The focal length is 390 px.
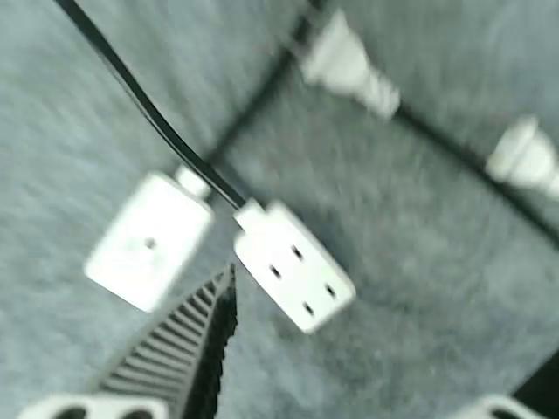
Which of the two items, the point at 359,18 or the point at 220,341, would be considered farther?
the point at 359,18

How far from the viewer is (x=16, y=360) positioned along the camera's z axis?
0.187 metres

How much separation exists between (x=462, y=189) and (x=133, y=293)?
0.477ft

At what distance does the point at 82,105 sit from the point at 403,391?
0.198 meters

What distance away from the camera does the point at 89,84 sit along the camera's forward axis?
0.521 ft

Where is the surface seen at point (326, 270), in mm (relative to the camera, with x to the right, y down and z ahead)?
(20, 25, 161)

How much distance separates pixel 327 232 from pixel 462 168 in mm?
64

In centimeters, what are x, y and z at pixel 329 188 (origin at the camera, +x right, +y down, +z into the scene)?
(2.3, -0.9, 17.2)

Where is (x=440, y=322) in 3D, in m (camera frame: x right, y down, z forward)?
(0.077, 0.054, 0.188)

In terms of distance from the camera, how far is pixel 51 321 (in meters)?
0.183

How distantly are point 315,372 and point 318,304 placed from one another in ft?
0.163

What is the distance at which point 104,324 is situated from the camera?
0.184 m

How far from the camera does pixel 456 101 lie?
16.4 cm

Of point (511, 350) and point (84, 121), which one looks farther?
point (511, 350)

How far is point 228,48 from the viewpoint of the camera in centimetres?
15.7

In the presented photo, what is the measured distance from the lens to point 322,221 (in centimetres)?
17.5

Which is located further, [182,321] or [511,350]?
[511,350]

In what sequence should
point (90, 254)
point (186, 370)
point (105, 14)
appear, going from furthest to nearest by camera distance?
point (90, 254), point (105, 14), point (186, 370)

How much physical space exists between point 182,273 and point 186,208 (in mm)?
39

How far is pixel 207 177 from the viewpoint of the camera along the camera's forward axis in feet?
0.532

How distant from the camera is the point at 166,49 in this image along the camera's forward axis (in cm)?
15.6

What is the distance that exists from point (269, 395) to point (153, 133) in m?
0.136

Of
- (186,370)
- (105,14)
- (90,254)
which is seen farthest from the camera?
(90,254)
